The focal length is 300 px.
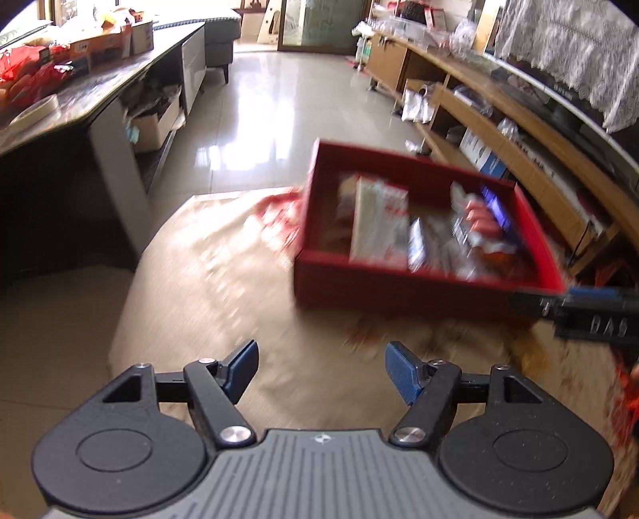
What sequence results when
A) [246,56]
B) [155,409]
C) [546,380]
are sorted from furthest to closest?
[246,56] > [546,380] > [155,409]

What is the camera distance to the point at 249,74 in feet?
4.754

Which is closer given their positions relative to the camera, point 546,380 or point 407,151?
point 546,380

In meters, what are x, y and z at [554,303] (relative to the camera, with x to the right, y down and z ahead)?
(0.133, 0.015, 0.131)

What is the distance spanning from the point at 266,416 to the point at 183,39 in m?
1.025

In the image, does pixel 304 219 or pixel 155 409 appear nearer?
pixel 155 409

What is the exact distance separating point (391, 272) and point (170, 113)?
813 millimetres

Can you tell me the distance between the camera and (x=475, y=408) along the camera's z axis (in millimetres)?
228

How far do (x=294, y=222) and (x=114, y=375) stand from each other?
0.814 feet

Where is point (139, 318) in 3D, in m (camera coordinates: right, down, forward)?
(-0.171, 0.039, 0.239)

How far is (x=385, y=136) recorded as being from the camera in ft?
3.525

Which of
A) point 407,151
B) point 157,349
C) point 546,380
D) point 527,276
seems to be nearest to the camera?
point 157,349

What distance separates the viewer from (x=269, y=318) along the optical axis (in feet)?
0.847

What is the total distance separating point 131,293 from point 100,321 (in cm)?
29.2

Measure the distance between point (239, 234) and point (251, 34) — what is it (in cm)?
323.1

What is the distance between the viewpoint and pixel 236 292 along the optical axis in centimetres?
26.9

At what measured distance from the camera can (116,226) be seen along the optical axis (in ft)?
1.222

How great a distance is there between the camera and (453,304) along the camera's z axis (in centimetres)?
24.9

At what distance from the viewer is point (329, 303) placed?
26.2 centimetres

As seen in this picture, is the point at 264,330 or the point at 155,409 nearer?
the point at 155,409

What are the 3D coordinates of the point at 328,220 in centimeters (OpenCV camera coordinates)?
(0.7, -6.4, 33.2)

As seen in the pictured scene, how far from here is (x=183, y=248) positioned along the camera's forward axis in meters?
0.289

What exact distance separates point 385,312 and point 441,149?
774mm
